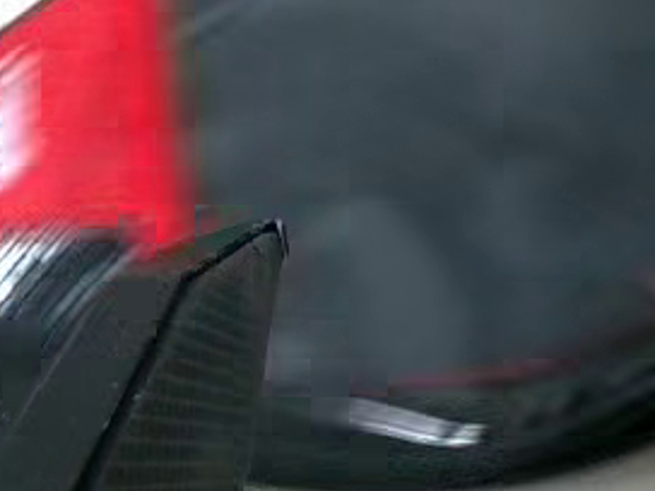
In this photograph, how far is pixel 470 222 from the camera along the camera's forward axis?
0.547ft

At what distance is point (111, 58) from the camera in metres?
0.234

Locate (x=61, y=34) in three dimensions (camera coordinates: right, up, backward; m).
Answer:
(-0.065, 0.053, -0.246)

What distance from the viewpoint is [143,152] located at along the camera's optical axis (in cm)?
21.9

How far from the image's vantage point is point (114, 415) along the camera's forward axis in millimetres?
69

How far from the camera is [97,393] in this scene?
70 mm

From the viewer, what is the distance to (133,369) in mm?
72

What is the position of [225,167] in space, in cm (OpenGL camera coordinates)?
(-2.0, 1.6, -19.9)

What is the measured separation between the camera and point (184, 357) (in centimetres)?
7.8

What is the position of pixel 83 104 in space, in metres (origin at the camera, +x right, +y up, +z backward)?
(-0.057, 0.034, -0.235)

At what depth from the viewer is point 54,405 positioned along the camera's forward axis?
0.069m

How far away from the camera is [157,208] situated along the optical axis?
21.0cm
